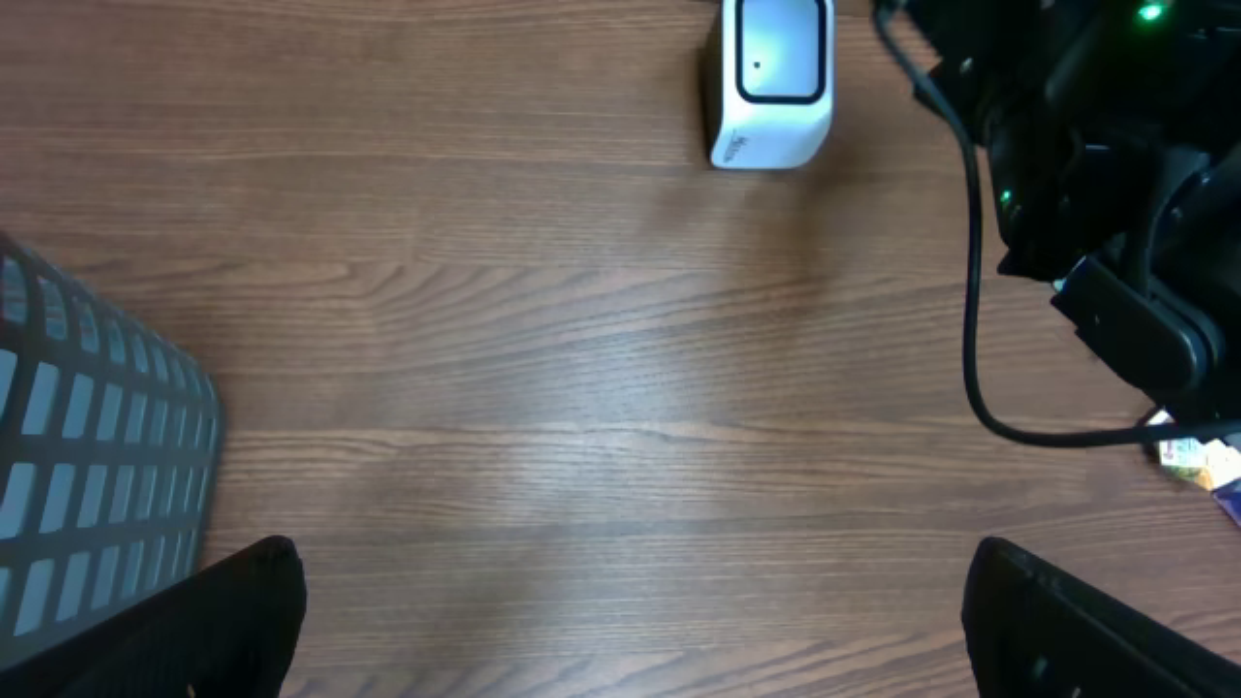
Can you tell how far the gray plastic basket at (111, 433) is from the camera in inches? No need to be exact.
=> ~11 inches
